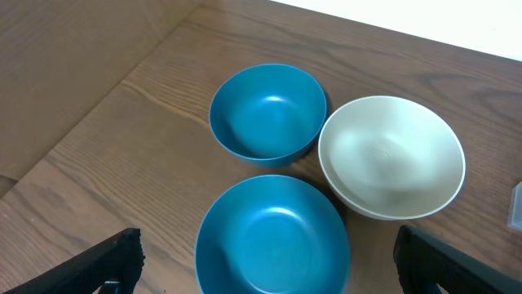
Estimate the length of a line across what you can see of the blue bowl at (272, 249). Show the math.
Actual span ≈ 16.9 cm
Opposite edges: (198, 234), (346, 234)
Span in the image = 346 - 198 = 148 px
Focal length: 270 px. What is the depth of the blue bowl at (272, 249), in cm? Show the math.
Depth = focal length * actual span / span in the image = 270 * 16.9 / 148 = 30.8 cm
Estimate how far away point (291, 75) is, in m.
0.41
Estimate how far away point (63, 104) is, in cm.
46.6
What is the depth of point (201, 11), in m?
0.62
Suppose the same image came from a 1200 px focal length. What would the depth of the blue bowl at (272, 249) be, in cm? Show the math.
Depth = focal length * actual span / span in the image = 1200 * 16.9 / 148 = 137.0 cm
